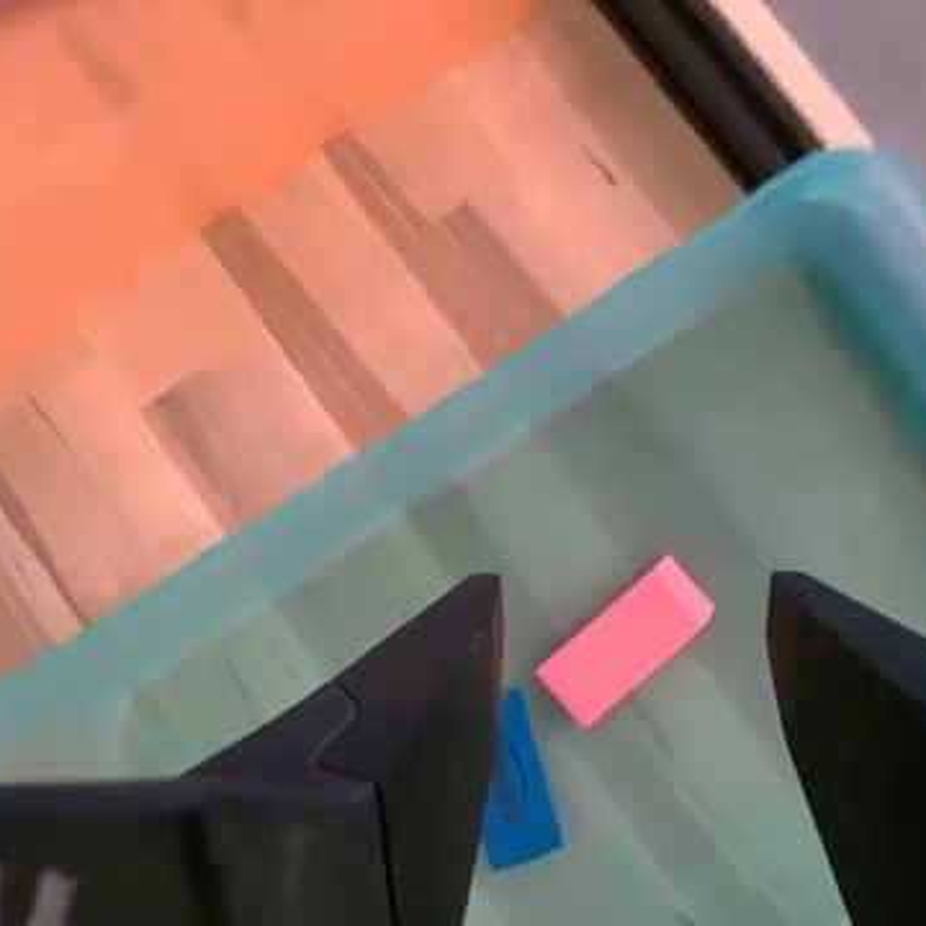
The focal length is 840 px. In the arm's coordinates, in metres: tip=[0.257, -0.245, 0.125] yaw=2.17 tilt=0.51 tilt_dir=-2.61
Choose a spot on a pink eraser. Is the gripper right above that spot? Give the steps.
Pink eraser: pixel (623, 639)
Spot straight below the gripper: (587, 597)
Offset right in the image ~ 0.010 m
Offset up in the image ~ -0.012 m
Image right, in the arm's axes = (cos(yaw), sin(yaw)) = (cos(2.17), sin(2.17)) = (-0.564, 0.826)
Image up, in the arm's axes = (-sin(yaw), cos(yaw)) = (-0.826, -0.564)
Move = offset right * image right + offset up * image up = 0.010 * (-0.564, 0.826) + (-0.012) * (-0.826, -0.564) = (0.004, 0.015) m
Goal = tip + move = (0.257, -0.245) + (0.004, 0.015) = (0.261, -0.230) m
Length of the move = sqrt(0.004**2 + 0.015**2) = 0.016 m
Lined up (within 0.02 m)? 0.016 < 0.02, so yes
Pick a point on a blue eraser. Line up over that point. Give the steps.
Blue eraser: pixel (520, 780)
Spot straight below the gripper: (587, 597)
Offset right in the image ~ -0.018 m
Offset up in the image ~ -0.048 m
Image right, in the arm's axes = (cos(yaw), sin(yaw)) = (cos(2.17), sin(2.17)) = (-0.564, 0.826)
Image up, in the arm's axes = (-sin(yaw), cos(yaw)) = (-0.826, -0.564)
Move = offset right * image right + offset up * image up = -0.018 * (-0.564, 0.826) + (-0.048) * (-0.826, -0.564) = (0.050, 0.012) m
Goal = tip + move = (0.257, -0.245) + (0.050, 0.012) = (0.307, -0.233) m
Length of the move = sqrt(0.050**2 + 0.012**2) = 0.051 m
Lined up before moving (within 0.02 m)? 0.051 >= 0.02, so no
